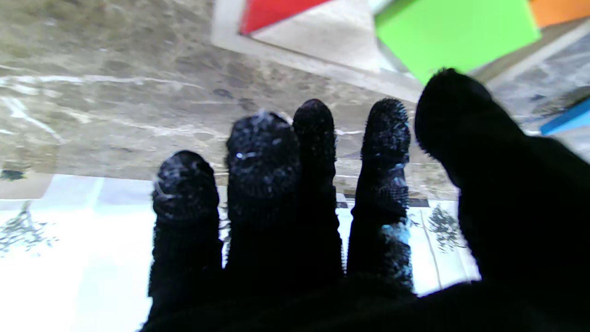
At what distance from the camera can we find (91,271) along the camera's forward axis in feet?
0.90

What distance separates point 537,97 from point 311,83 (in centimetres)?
16.2

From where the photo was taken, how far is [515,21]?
10.4 centimetres

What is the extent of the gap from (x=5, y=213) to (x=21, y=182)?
0.04 m

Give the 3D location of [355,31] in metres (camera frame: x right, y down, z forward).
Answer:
(0.026, -0.058, 0.111)

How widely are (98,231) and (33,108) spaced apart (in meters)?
0.17

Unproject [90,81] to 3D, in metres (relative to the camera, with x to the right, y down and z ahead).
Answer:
(-0.127, -0.050, 0.153)

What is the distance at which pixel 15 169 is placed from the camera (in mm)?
280

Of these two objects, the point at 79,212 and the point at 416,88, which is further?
the point at 79,212

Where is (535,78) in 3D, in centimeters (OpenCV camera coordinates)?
(15.1, -5.3, 15.6)

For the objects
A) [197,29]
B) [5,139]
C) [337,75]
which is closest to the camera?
[197,29]

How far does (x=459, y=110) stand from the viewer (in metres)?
0.07

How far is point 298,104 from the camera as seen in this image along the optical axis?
0.18 meters

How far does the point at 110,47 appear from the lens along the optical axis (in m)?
0.13

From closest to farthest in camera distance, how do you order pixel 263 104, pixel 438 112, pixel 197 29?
pixel 438 112 < pixel 197 29 < pixel 263 104

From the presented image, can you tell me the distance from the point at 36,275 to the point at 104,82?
25.0 cm

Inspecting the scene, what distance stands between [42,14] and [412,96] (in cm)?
20.0

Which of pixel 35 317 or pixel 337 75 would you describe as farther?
pixel 35 317

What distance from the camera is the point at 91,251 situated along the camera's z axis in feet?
0.92

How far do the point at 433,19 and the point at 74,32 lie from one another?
16.6cm

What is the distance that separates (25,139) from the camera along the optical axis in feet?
0.72

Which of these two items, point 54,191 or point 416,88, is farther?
point 54,191

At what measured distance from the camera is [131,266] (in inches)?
11.23
